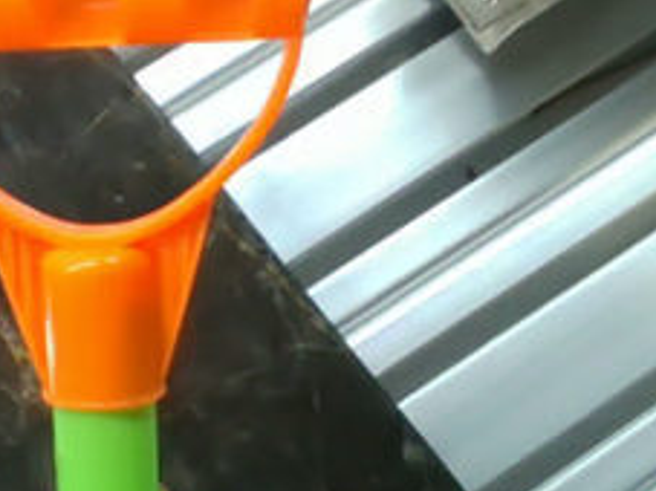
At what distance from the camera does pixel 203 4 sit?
14.4cm

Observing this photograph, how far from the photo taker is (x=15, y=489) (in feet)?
1.103

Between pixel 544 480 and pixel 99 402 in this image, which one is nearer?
pixel 99 402

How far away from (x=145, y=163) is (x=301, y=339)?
66 mm

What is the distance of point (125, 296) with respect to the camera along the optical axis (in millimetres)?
144

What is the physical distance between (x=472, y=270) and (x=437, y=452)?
0.173 feet

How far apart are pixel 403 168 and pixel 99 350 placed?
0.799ft

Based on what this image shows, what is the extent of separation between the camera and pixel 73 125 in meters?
0.365

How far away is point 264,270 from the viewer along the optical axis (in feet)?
1.195

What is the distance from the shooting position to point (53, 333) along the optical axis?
145 millimetres

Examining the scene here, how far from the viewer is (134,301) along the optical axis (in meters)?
0.144

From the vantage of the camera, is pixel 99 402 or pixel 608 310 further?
pixel 608 310

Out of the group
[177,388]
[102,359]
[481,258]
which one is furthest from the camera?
[481,258]

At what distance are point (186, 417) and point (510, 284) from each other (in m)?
0.099

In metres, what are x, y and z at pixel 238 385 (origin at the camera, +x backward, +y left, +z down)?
(-0.354, 0.024, 0.038)

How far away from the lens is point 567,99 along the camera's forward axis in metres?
0.395

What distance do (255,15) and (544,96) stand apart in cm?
25.9

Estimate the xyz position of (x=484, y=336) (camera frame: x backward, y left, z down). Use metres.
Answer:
(-0.372, -0.043, 0.025)

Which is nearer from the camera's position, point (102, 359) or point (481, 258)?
point (102, 359)

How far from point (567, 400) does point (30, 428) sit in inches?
5.81

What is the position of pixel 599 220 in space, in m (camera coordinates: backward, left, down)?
(-0.387, -0.076, -0.007)

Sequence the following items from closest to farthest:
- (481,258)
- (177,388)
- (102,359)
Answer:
(102,359) → (177,388) → (481,258)

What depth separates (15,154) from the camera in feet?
1.180
